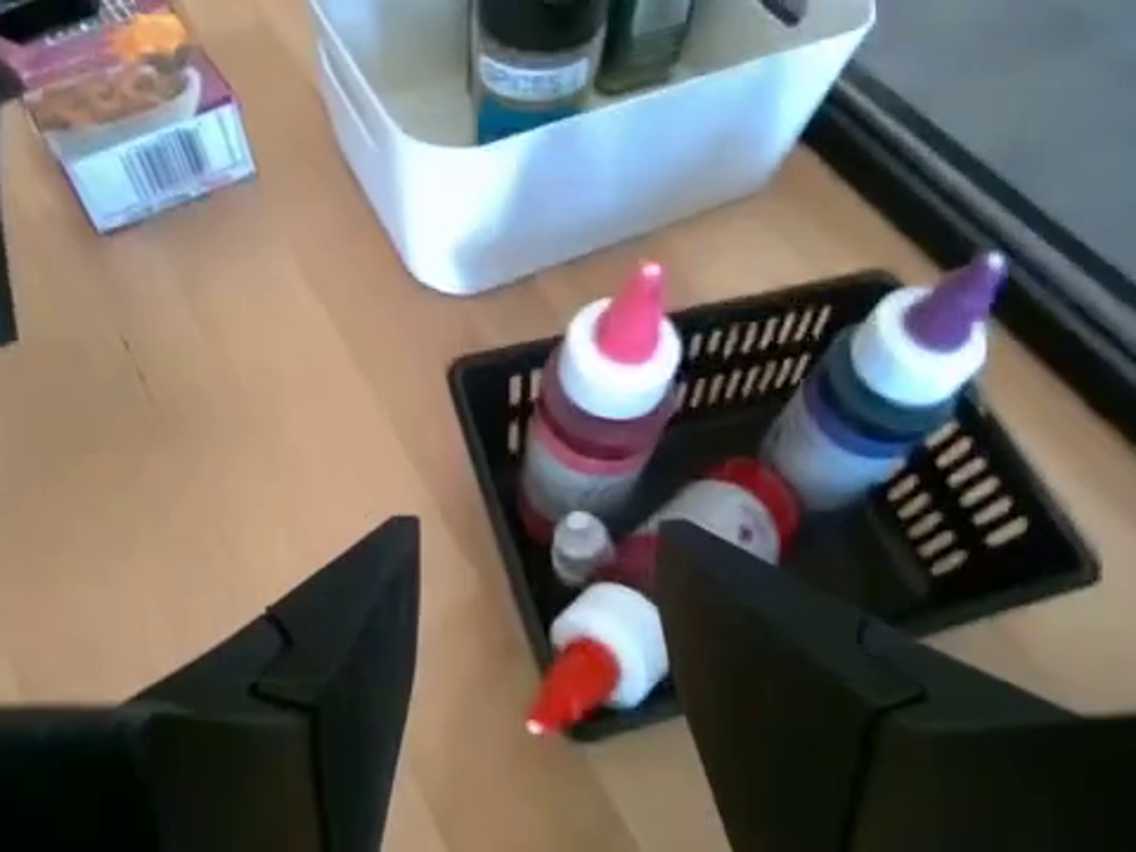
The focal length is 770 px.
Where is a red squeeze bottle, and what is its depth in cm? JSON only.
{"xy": [602, 415], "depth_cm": 19.2}
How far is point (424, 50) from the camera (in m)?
0.356
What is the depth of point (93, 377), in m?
0.288
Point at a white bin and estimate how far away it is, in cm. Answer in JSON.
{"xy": [512, 204], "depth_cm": 26.8}
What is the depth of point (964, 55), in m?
1.791
